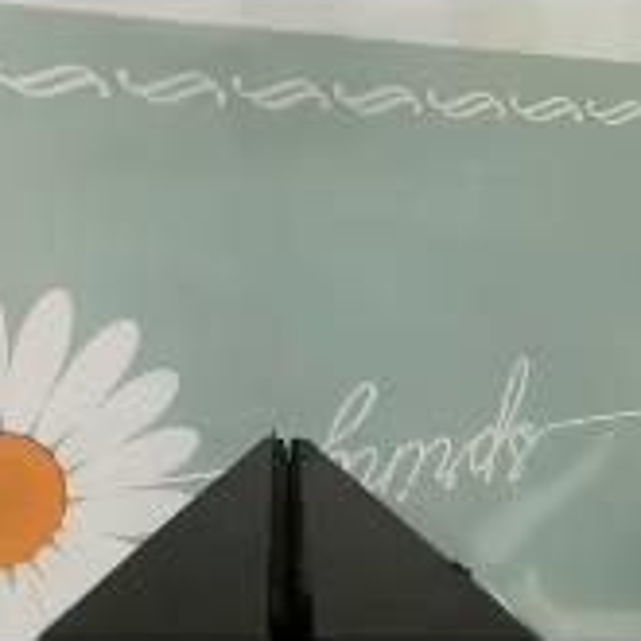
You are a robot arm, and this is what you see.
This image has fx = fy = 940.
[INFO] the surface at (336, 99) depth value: 297 millimeters
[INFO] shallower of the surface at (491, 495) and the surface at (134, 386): the surface at (134, 386)
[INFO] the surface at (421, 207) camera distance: 315 millimeters
